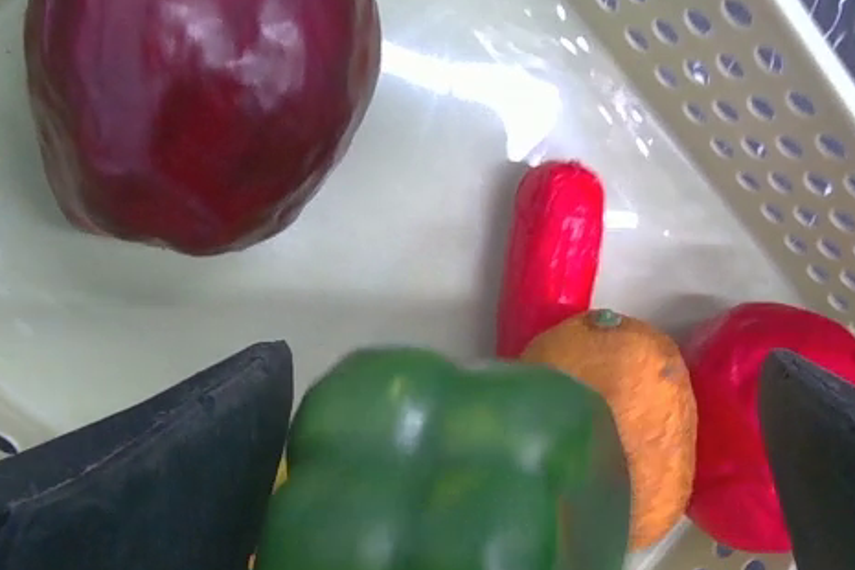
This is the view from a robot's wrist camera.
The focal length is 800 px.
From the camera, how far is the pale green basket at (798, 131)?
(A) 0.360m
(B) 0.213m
B
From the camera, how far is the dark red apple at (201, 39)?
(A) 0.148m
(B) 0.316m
A
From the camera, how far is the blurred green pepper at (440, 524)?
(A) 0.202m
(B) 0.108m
B
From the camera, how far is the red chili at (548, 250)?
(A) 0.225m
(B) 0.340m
A
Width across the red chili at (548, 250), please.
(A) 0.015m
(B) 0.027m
B
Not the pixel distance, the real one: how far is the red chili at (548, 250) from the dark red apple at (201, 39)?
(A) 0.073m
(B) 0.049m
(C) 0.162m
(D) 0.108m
D
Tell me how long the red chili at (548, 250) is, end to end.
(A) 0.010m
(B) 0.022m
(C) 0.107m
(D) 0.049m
D
